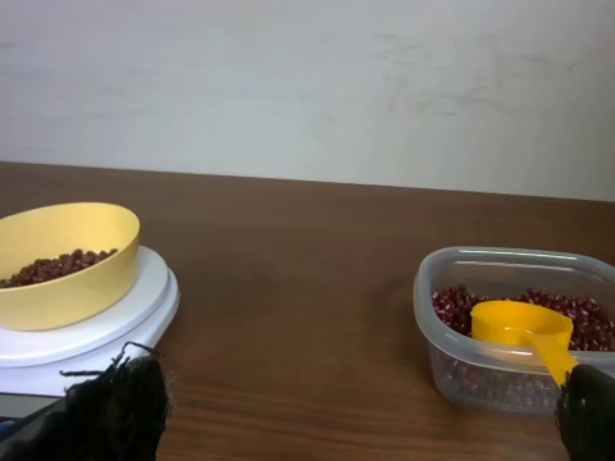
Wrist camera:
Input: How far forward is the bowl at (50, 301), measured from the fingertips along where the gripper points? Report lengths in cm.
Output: 14.8 cm
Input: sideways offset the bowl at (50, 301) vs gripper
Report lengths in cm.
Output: 20.5 cm left
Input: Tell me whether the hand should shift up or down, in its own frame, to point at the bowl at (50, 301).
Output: down
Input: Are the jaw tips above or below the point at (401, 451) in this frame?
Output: above
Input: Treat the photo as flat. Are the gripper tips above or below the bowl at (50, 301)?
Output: below
